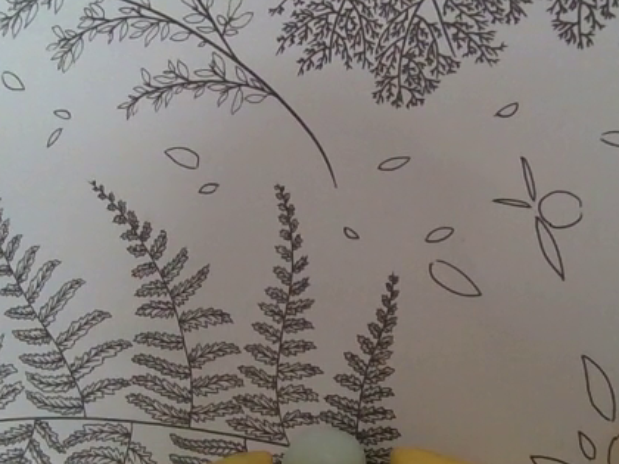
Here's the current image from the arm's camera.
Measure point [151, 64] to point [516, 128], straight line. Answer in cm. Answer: 7.7 centimetres
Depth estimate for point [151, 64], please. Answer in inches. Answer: 5.0 inches
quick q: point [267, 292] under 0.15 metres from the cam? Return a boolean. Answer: true
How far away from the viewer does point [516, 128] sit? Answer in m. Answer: 0.099 metres
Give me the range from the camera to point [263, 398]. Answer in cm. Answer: 10.7 centimetres
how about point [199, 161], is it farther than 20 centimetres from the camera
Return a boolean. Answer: false
